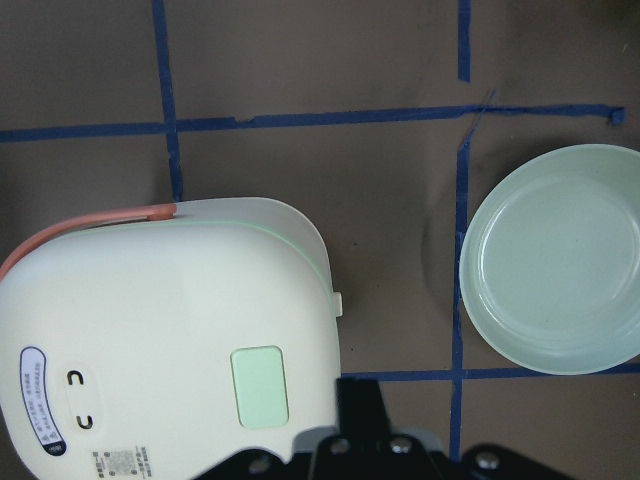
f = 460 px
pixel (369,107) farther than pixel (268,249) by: 0.145 metres
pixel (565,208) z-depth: 0.382 metres
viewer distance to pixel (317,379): 0.234 metres
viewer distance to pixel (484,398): 0.433 metres
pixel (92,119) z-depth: 0.387 metres
